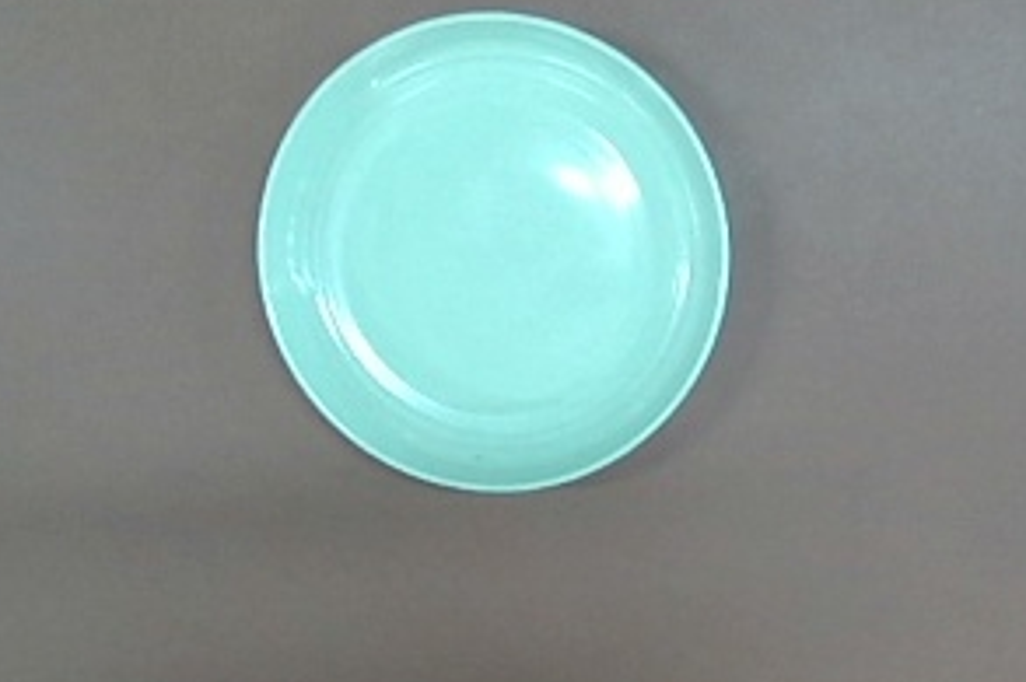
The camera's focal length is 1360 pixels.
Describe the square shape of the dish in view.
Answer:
The dish is not square; it is round.
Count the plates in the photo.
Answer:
One plate
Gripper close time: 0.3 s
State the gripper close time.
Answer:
The gripper close time is 0.3 s.
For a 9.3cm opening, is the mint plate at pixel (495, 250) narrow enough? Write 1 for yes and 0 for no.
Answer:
0
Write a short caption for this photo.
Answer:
Glossy mint dish on a plain surface
